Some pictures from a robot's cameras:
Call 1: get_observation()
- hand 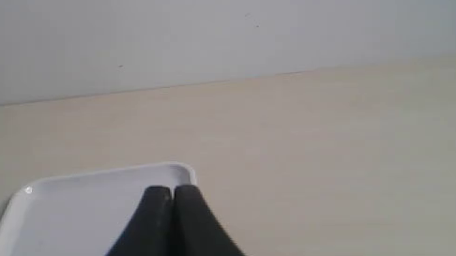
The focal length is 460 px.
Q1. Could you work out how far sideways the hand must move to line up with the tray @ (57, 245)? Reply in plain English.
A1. Should be 9.8 cm to the left.

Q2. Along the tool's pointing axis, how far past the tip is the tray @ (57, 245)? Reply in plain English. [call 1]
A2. About 24.3 cm, forward only.

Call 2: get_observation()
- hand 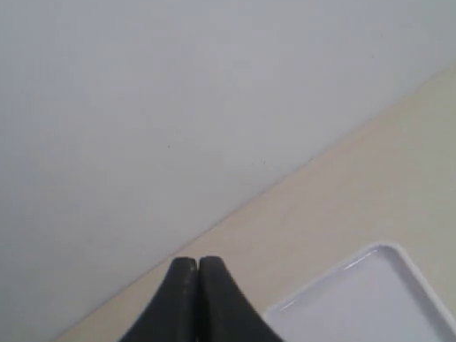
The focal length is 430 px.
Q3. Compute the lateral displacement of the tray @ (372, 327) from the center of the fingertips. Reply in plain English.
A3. 16.6 cm to the right, roughly.

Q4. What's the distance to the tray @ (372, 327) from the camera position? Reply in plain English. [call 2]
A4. Close to 40.7 cm.

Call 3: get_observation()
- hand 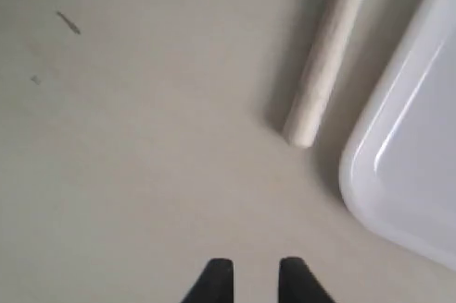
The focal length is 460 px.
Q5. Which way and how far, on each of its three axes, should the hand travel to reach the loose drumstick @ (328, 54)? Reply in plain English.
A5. You'd move 3.3 cm to the right, 4.9 cm up and 10.6 cm forward.

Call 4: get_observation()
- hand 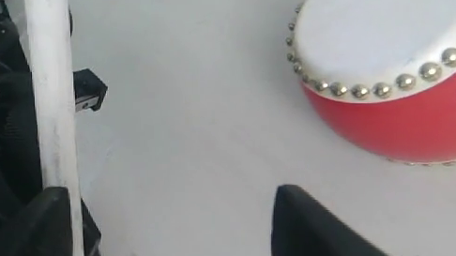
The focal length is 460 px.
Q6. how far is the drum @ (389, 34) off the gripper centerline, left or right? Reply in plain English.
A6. Should be 11.7 cm to the right.

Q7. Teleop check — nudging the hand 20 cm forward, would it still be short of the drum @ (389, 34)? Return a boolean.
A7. false

